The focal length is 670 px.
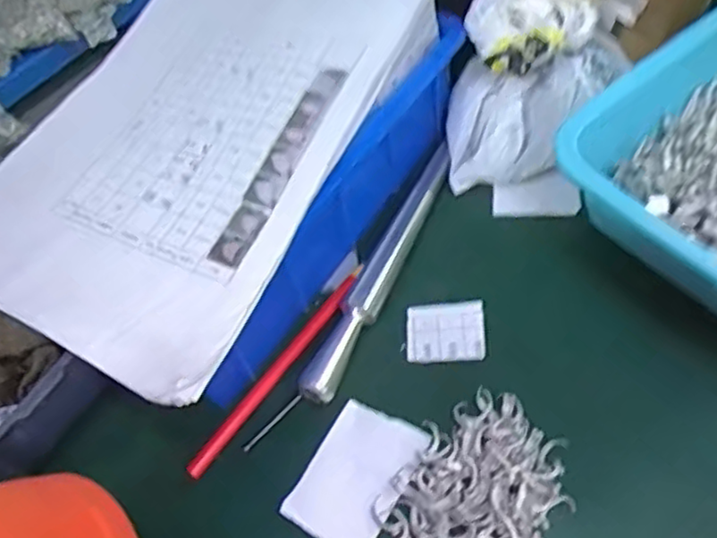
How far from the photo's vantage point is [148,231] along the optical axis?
377 mm

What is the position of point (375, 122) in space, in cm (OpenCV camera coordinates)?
(0.9, -8.6, 39.9)

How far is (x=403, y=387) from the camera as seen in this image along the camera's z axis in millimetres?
397

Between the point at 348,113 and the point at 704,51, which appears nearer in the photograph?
the point at 348,113

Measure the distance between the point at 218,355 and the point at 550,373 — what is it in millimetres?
194

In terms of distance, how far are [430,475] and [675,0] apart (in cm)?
34.7

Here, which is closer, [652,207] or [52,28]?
[652,207]

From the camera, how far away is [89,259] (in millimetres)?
373

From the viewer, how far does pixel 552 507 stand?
1.118ft

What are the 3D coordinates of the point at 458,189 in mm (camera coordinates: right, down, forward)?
(67, -54, 462)

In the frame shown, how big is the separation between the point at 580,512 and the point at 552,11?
0.290 m

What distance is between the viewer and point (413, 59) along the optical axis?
423 mm

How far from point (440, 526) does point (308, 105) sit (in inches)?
9.46

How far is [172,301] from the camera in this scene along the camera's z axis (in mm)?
347

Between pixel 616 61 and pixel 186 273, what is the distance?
312 millimetres

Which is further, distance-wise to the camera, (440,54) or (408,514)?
(440,54)

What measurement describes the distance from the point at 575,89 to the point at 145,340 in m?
0.304

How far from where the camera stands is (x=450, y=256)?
1.464ft

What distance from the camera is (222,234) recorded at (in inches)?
14.25

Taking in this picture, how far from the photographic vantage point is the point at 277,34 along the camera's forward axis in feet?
1.393

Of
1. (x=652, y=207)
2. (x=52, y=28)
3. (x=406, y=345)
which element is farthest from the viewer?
(x=52, y=28)

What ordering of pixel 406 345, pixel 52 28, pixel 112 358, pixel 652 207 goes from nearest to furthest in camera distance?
pixel 112 358 → pixel 652 207 → pixel 406 345 → pixel 52 28

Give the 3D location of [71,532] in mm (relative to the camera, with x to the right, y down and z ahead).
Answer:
(-104, 95, 237)
